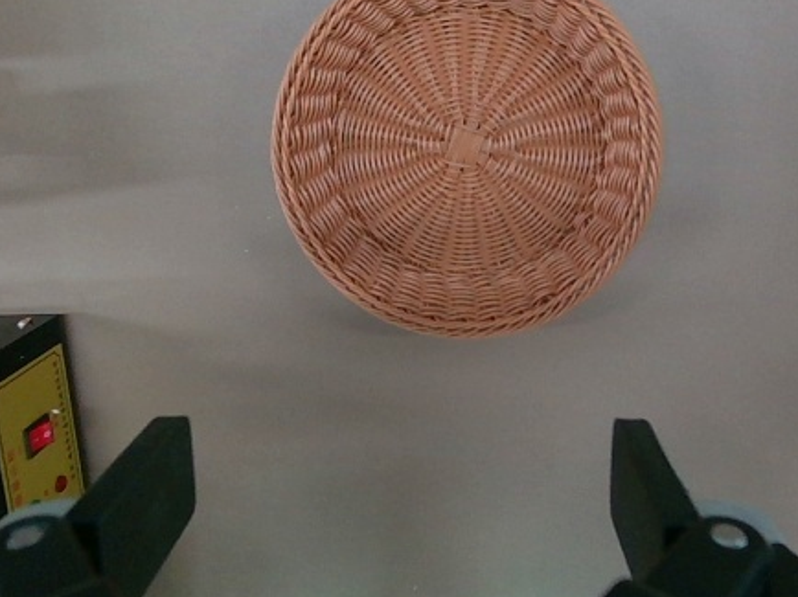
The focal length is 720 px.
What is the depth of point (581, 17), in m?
0.517
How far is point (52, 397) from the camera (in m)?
0.604
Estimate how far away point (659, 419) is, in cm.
62.9
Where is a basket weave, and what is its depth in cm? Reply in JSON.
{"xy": [466, 127], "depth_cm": 57.2}
